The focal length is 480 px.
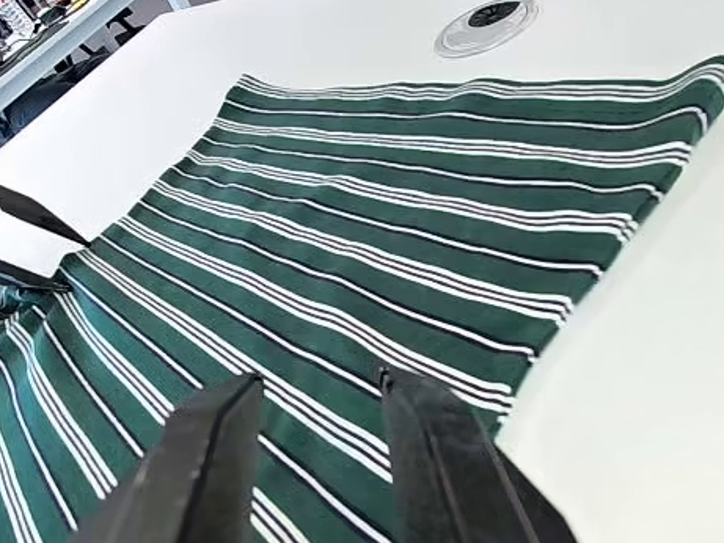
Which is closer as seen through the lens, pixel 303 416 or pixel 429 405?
pixel 429 405

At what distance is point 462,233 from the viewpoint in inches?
8.49

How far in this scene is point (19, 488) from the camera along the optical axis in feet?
0.680

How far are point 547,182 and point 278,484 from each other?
0.547 ft

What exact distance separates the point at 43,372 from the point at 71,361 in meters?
0.019

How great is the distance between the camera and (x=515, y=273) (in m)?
0.188

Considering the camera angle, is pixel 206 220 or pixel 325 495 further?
pixel 206 220

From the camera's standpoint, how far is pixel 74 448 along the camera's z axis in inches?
8.38

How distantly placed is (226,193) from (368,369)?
0.200 meters

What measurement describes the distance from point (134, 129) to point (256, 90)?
0.495 ft

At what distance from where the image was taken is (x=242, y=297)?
24.8 centimetres

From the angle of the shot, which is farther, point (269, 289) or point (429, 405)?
point (269, 289)

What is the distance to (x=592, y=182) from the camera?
0.205 metres

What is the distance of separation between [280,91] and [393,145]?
0.542 ft

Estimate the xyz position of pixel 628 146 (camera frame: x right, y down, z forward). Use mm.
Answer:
(111, -51, 211)

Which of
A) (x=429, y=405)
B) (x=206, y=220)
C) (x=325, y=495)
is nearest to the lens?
(x=429, y=405)

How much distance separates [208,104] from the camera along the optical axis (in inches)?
18.00

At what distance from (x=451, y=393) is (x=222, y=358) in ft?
0.535

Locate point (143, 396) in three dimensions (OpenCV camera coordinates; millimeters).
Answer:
(-107, 61, 224)

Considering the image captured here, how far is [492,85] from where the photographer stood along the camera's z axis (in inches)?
11.40

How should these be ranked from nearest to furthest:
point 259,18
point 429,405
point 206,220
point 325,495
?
1. point 429,405
2. point 325,495
3. point 206,220
4. point 259,18

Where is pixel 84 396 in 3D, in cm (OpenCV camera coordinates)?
(-14.6, 6.5, 23.8)

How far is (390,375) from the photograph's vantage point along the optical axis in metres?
0.096
